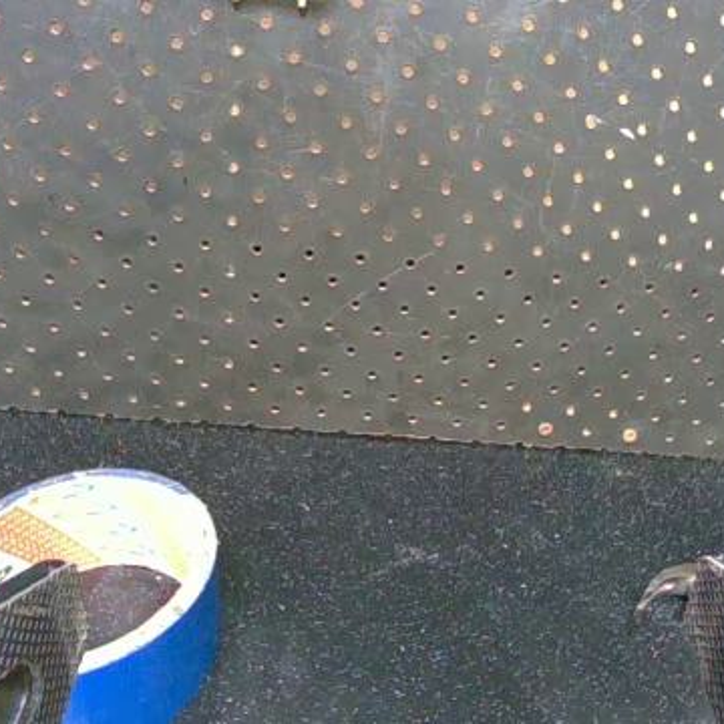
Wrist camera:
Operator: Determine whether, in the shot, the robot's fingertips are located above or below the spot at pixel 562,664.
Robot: above
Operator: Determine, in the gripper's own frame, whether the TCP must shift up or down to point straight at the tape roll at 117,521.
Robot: down
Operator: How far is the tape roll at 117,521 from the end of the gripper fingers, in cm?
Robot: 19.1 centimeters
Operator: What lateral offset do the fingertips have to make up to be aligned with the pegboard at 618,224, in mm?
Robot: 107 millimeters right
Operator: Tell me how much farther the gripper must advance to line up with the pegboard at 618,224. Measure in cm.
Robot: 24.4 centimeters
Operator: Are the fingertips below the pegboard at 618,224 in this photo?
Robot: yes
